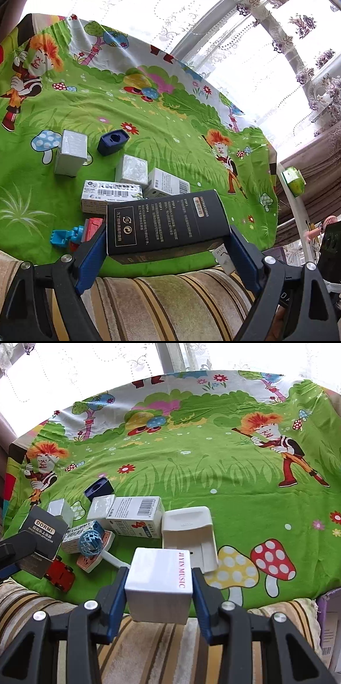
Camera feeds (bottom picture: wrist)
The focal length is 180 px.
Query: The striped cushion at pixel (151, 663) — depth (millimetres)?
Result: 101
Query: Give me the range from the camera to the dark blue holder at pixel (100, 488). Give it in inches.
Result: 11.7
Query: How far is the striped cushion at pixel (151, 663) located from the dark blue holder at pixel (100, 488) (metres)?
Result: 0.274
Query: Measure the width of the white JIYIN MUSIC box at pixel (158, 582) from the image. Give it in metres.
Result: 0.039
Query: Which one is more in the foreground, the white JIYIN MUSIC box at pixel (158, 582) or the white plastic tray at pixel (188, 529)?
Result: white JIYIN MUSIC box
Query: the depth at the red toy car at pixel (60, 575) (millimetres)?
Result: 212
